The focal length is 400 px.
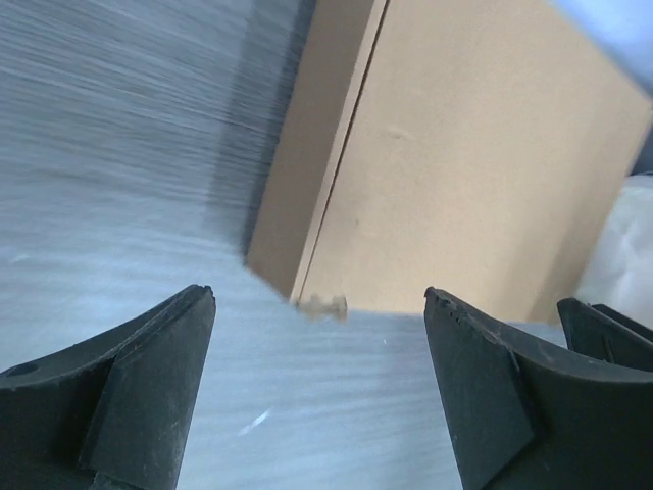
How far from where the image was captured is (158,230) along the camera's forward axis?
20.6 cm

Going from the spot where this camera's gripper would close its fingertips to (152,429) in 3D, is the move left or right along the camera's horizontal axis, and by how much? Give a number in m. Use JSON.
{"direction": "left", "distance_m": 0.039}

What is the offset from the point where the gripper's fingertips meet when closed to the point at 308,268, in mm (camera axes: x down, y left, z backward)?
(-8, 5, -31)

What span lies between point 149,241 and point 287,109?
10.2cm

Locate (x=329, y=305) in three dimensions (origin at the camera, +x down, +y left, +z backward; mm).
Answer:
(28, -1, -195)

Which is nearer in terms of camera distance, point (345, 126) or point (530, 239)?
point (345, 126)

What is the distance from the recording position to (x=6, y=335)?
0.19 meters

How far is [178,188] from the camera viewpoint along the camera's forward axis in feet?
0.67

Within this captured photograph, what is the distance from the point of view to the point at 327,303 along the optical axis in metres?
0.19

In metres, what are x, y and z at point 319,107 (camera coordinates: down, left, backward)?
(-0.066, 0.004, -0.188)

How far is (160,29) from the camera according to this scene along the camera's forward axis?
0.18 metres

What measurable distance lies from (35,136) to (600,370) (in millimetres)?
212

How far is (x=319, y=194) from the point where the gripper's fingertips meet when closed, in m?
0.05

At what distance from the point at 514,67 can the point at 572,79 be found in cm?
6.2

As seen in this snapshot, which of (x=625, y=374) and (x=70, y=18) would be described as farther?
(x=70, y=18)

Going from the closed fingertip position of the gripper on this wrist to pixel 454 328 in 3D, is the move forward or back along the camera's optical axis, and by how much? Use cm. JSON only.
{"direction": "back", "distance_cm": 3.2}

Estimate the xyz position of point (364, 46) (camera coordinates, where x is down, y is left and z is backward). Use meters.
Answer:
(-0.084, -0.016, -0.167)

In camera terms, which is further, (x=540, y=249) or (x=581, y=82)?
(x=540, y=249)

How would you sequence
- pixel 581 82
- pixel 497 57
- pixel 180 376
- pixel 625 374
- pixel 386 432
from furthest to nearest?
pixel 386 432, pixel 581 82, pixel 497 57, pixel 180 376, pixel 625 374

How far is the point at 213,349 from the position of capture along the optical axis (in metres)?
0.24

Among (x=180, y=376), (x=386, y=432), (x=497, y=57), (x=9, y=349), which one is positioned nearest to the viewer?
(x=180, y=376)

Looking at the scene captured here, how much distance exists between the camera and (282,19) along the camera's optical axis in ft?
0.68

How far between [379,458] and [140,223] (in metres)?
0.29

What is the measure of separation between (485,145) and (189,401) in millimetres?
196

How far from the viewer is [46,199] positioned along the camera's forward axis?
0.18 m

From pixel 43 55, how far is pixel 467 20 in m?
0.19

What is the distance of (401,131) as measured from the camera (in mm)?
188
